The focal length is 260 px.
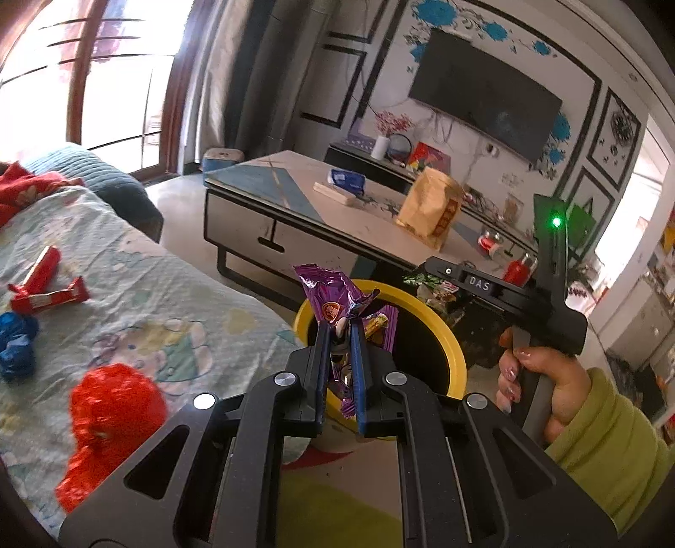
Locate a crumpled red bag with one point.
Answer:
[110, 417]

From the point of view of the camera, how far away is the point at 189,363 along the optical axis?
0.605ft

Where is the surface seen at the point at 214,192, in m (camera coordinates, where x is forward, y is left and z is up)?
(0.814, 0.433, 0.270)

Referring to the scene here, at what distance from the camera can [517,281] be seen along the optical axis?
778 mm

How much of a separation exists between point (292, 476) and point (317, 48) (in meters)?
2.680

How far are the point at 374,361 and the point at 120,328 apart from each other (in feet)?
0.767

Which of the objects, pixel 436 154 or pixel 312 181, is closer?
pixel 312 181

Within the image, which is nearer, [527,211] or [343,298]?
[343,298]

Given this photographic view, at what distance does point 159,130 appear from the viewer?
4.609ft

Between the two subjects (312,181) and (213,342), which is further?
(312,181)

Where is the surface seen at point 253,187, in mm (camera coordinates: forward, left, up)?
(835, 293, 282)

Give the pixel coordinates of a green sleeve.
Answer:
(612,455)

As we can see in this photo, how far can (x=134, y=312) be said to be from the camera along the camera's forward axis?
0.196 metres

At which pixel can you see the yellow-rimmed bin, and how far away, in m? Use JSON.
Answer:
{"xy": [439, 325], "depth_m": 0.424}

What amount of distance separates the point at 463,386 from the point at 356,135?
7.281 feet

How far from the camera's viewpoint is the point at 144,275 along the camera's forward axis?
0.232m

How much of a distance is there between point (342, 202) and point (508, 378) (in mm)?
849

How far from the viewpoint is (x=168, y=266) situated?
0.254m

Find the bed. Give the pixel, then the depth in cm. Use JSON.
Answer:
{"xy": [139, 295], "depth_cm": 21.3}

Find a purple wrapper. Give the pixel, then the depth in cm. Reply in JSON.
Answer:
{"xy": [333, 295], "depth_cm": 13.6}

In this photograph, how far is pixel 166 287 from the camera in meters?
0.233

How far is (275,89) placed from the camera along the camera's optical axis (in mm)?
1777
